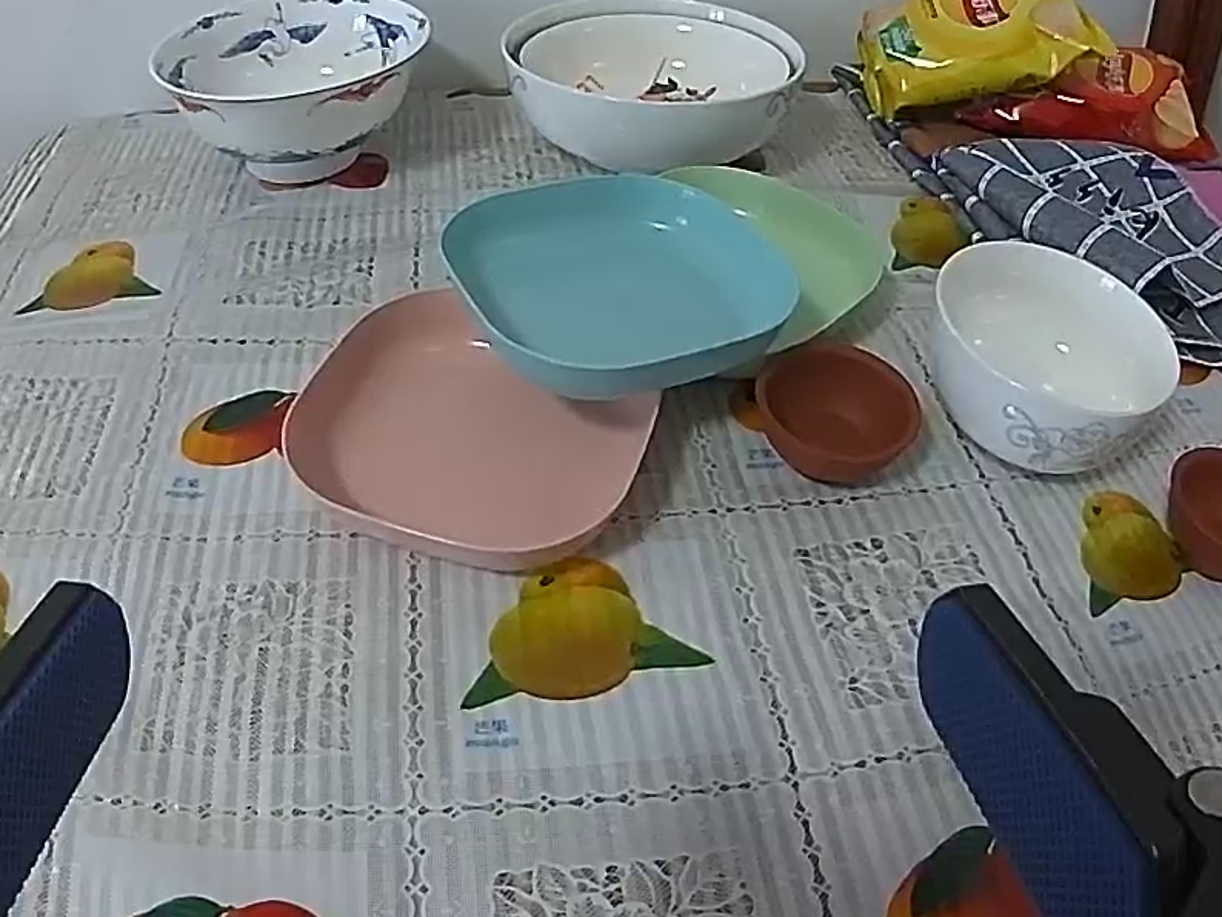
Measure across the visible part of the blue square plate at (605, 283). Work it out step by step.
Physical size ≈ 13.8 cm
Edge pixels: (471, 310), (780, 254)
Size in pixels = √((780 − 471)² + (310 − 254)²) = 314 px
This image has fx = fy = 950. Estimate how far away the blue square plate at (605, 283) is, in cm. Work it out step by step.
Depth = focal length × physical size ÷ size in pixels = 950 × 13.8 ÷ 314 = 41.8 cm
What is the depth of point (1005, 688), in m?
0.088
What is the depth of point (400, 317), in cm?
43.0
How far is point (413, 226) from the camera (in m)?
0.534
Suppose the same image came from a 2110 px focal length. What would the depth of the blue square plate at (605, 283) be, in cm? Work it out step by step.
Depth = focal length × physical size ÷ size in pixels = 2110 × 13.8 ÷ 314 = 92.7 cm
